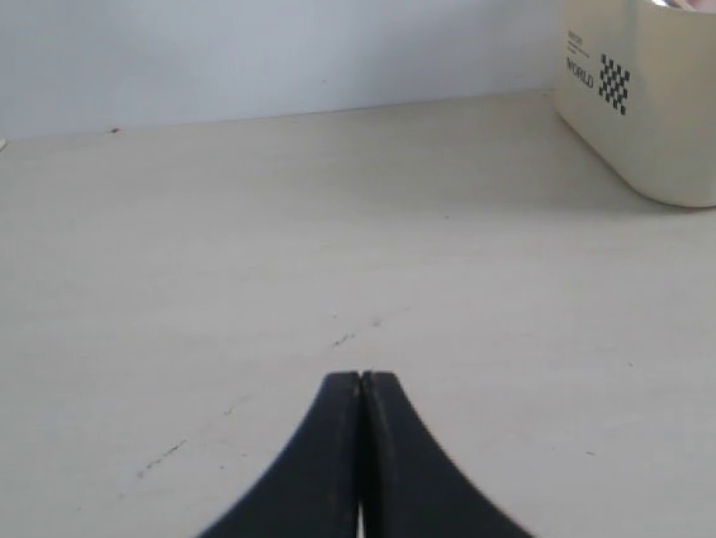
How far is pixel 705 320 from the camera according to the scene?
36.7 centimetres

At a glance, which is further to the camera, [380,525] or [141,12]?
[141,12]

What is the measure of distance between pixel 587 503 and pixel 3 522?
27.3 centimetres

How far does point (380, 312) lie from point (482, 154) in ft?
0.74

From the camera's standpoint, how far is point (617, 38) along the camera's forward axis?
1.464 ft

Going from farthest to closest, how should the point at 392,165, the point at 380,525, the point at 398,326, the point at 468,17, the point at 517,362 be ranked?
the point at 468,17
the point at 392,165
the point at 398,326
the point at 517,362
the point at 380,525

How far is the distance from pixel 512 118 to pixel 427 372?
1.134 ft

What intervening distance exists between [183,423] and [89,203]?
0.28m

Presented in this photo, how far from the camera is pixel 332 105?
0.66 meters

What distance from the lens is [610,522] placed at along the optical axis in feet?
0.90

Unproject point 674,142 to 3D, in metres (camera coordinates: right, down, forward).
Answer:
(0.216, -0.086, 0.428)

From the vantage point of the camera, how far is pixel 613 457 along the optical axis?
300 mm

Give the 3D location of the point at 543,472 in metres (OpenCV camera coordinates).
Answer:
(0.087, 0.095, 0.297)

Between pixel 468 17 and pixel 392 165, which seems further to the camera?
pixel 468 17

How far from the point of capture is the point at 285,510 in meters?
0.07

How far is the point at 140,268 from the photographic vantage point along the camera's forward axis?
462 mm

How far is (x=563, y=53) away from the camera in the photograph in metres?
0.55

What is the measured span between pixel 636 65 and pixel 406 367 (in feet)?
0.88

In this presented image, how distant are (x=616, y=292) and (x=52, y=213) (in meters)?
0.45

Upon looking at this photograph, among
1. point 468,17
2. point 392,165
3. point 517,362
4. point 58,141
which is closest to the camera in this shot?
point 517,362

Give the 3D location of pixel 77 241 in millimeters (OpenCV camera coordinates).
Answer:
(-223, -22, 499)

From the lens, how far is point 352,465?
0.09m

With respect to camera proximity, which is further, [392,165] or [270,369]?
[392,165]
